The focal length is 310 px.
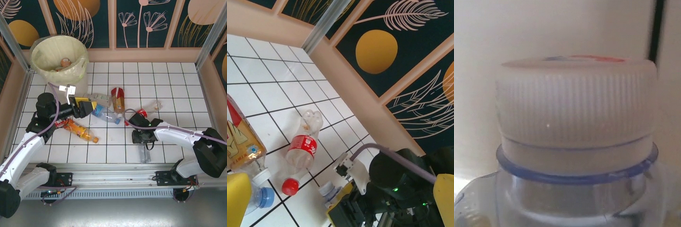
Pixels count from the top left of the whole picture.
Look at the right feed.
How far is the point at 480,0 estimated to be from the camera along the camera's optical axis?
0.10 m

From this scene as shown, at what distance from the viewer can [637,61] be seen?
3.47 inches

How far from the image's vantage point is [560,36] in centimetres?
9.9

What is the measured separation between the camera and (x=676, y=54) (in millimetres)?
98

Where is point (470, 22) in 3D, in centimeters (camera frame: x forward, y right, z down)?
(9.9, -3.1, -2.9)

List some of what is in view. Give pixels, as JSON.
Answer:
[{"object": "clear white-capped bottle", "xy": [577, 157]}]

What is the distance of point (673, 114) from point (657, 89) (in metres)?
0.01

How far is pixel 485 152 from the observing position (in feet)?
0.35

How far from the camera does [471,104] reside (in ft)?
0.34

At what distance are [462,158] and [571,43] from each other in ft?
0.18

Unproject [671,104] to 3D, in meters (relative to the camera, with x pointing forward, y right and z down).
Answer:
(0.101, 0.034, -0.003)

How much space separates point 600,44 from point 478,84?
1.68 inches

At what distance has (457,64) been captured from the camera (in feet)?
0.34

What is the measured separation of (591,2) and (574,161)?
0.05m

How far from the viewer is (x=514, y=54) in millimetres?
100
